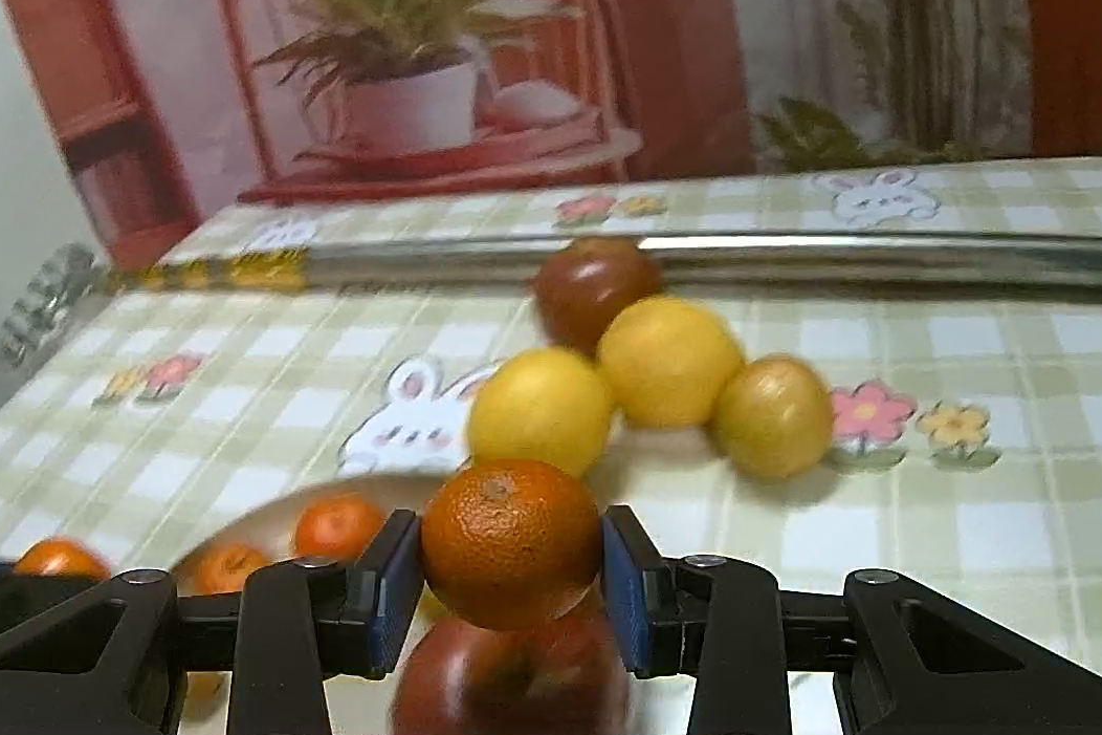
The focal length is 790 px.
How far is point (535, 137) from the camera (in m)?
0.765
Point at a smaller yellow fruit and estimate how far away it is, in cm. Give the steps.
Pixel: (544, 407)
Edges: (475, 396), (612, 419)
Size in pixels = √((612 - 475)² + (419 - 396)²) = 139 px
Actual size ≈ 5.4 cm
Depth = focal length × actual size / size in pixels = 790 × 5.4 / 139 = 30.7 cm
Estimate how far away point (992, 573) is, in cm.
22.8
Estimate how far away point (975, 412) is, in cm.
29.2
